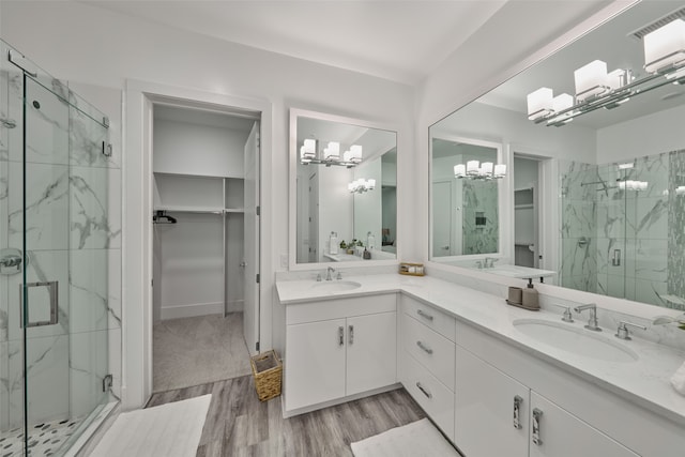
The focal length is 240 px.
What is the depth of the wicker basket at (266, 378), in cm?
186.2
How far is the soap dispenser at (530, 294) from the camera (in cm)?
144.5
